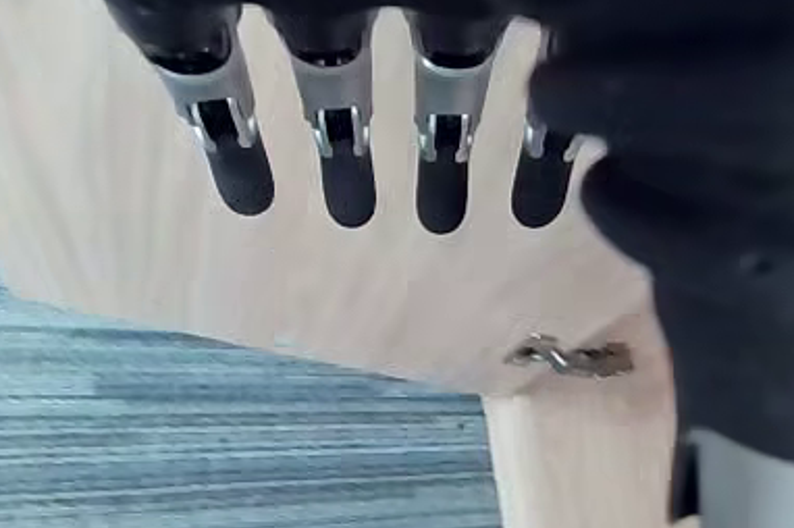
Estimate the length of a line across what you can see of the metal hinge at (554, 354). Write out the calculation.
Actual size ≈ 10.4 cm
Endpoints: (512, 351), (633, 362)
Size in pixels = sqrt((633 - 512)^2 + (362 - 351)^2) = 121 px
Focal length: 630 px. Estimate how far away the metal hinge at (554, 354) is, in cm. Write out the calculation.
Depth = focal length * actual size / size in pixels = 630 * 10.4 / 121 = 54.1 cm
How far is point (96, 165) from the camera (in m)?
0.344
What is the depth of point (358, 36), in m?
0.135
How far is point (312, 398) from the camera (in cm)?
61.9
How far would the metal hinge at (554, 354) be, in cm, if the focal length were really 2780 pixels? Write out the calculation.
Depth = focal length * actual size / size in pixels = 2780 * 10.4 / 121 = 238.9 cm
